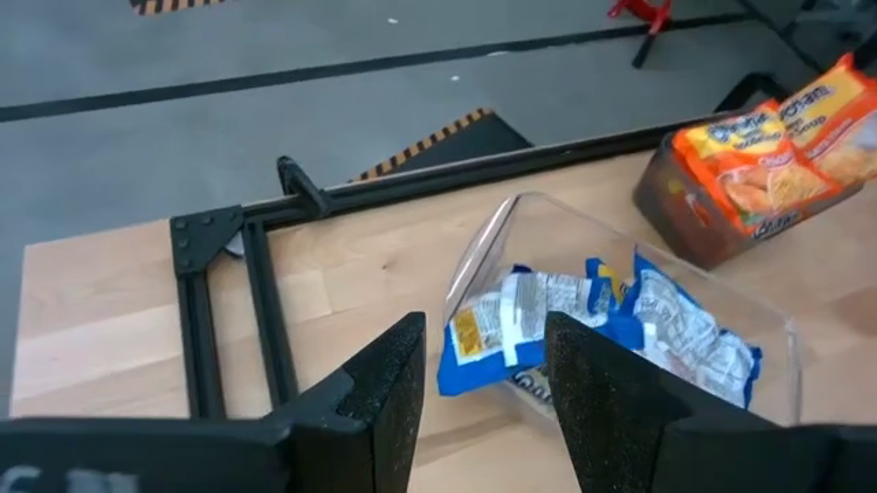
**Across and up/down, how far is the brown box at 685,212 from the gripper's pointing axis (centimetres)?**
23.5 cm right, 6.1 cm down

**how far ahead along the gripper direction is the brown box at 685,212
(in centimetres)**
33.9 cm

